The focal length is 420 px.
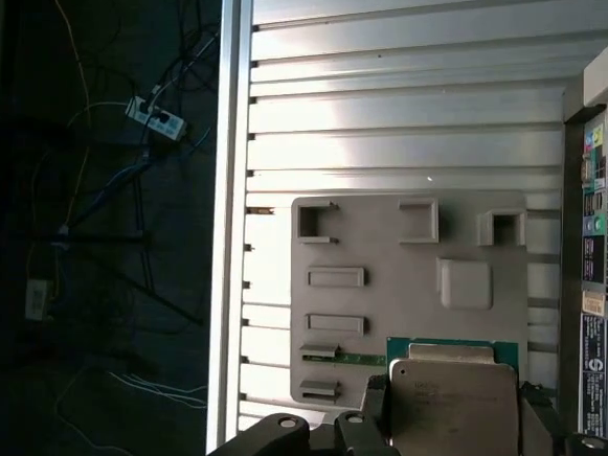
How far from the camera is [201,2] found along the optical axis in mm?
1293

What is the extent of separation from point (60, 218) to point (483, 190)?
150.2 cm

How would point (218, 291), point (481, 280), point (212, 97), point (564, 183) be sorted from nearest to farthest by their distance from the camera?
point (481, 280) < point (564, 183) < point (218, 291) < point (212, 97)

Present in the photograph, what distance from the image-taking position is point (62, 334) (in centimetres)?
141.2

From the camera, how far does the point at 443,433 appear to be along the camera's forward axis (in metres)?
0.153

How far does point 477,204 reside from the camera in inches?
12.76

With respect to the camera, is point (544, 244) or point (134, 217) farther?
point (134, 217)

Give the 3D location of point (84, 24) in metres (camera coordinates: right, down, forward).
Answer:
(-0.773, -0.716, 1.439)

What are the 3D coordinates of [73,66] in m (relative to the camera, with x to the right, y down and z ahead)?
(-0.814, -0.571, 1.442)

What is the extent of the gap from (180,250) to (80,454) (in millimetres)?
807

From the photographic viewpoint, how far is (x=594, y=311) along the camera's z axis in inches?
11.10

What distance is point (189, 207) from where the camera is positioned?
1.282 metres

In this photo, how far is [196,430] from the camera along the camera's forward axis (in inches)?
48.70

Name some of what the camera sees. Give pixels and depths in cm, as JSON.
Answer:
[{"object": "cpu", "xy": [450, 406], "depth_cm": 15.5}]

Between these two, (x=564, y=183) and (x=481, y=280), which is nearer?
(x=481, y=280)

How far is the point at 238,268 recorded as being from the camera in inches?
14.76

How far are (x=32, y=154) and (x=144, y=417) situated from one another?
1.026 m

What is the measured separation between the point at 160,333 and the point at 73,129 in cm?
78.4
